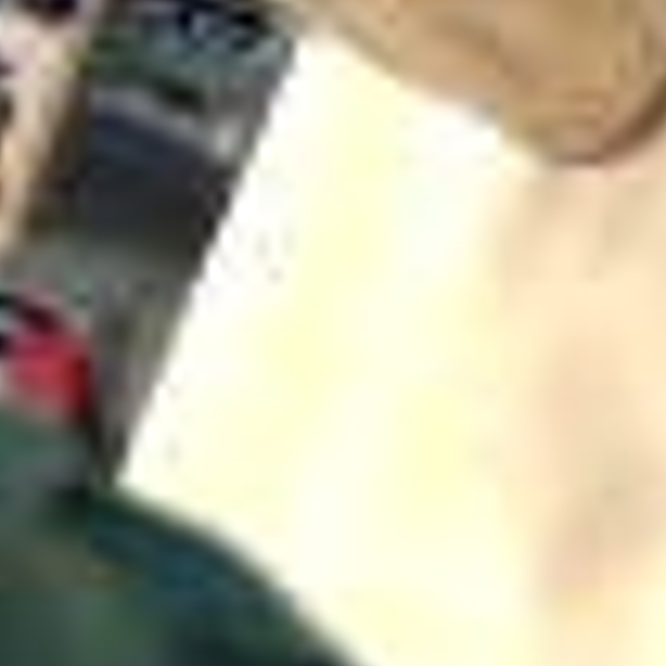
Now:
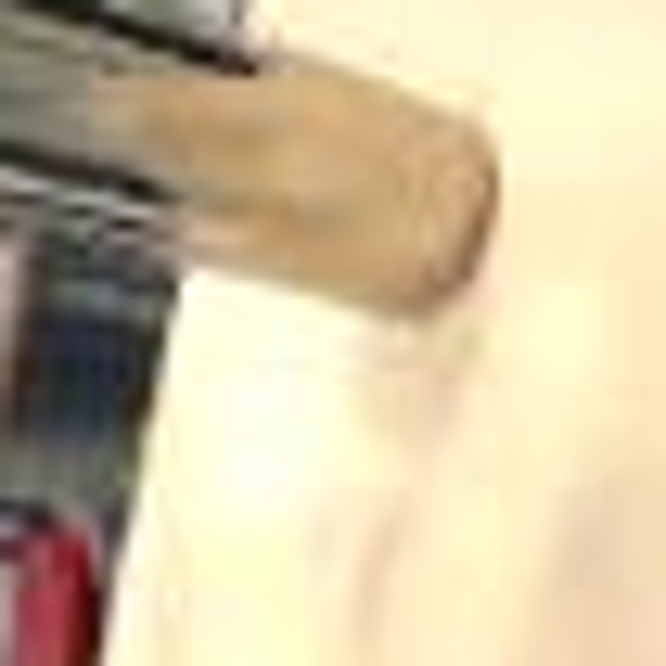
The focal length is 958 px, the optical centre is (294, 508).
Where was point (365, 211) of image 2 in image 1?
[547, 33]
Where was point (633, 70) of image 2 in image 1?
out of view
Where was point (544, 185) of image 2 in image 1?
out of view
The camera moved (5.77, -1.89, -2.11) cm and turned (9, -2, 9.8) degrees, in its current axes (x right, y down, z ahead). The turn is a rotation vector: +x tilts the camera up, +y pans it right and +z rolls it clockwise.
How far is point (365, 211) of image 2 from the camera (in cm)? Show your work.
Same point in image 1: (547, 33)
Lens distortion: too large to triangulate
Estimated depth ≈ 37.3 cm
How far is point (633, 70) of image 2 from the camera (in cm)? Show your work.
Same point in image 1: out of view, so can't triangulate
Estimated depth ≈ 33.5 cm
